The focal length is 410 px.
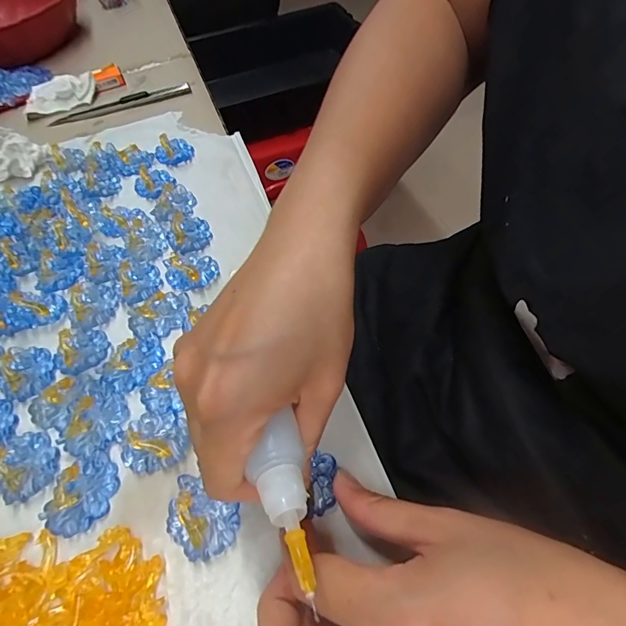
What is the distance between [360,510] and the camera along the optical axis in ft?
0.554

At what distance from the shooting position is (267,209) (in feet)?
1.038

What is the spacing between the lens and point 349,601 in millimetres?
130

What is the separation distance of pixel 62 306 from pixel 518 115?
29.2cm

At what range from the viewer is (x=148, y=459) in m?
0.203

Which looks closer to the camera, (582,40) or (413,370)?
(582,40)

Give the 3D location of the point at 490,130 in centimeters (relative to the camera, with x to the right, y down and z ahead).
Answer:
(10.1, -10.3, 23.2)

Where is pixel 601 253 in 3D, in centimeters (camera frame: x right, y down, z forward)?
(12.1, -2.5, 17.2)

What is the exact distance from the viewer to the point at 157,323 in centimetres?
25.3

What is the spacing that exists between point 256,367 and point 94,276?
0.629 feet

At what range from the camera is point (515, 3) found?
0.209m

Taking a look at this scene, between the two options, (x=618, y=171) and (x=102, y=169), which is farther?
(x=102, y=169)

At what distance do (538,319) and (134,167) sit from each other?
32.6 centimetres

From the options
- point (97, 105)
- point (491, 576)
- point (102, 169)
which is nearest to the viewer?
point (491, 576)

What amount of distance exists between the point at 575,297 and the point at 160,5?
719mm

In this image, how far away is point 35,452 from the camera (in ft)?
0.694

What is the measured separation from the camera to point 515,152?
0.218 meters

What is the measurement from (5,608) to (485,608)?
0.185 metres

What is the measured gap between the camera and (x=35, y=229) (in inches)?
11.72

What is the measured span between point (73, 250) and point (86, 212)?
0.128ft

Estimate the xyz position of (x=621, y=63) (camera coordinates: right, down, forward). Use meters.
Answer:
(0.119, -0.096, 0.158)

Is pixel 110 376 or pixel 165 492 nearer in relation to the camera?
pixel 165 492

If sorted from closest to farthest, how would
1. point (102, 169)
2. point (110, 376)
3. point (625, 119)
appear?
point (625, 119) < point (110, 376) < point (102, 169)
